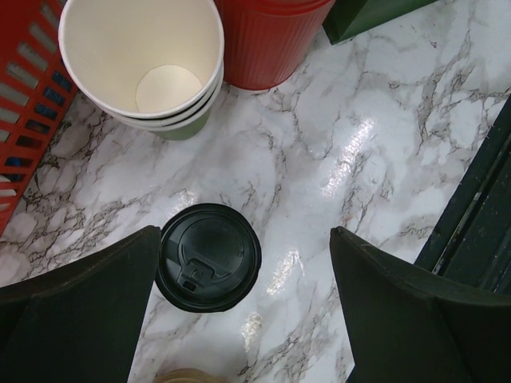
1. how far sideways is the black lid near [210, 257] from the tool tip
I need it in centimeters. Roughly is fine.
left by 4 centimeters
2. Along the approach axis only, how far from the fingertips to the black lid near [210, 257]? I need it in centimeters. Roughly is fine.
6 centimeters
